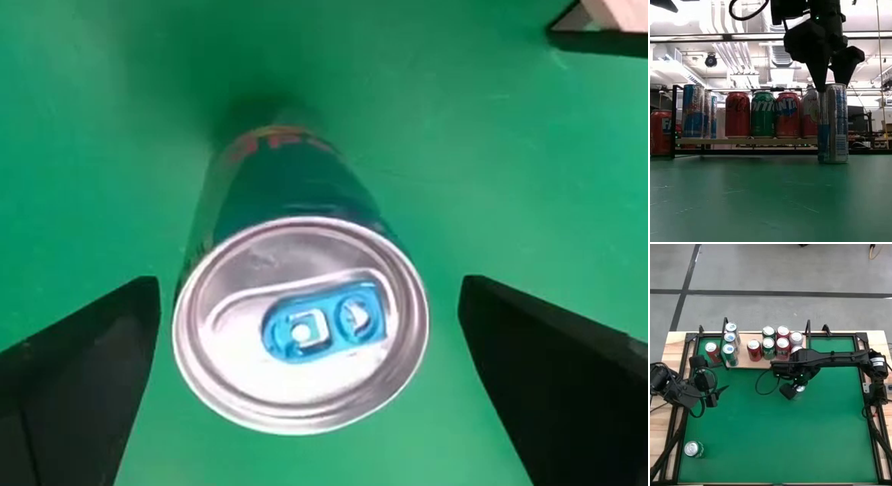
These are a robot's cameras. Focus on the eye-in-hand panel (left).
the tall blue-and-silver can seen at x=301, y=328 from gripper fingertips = 12 millimetres
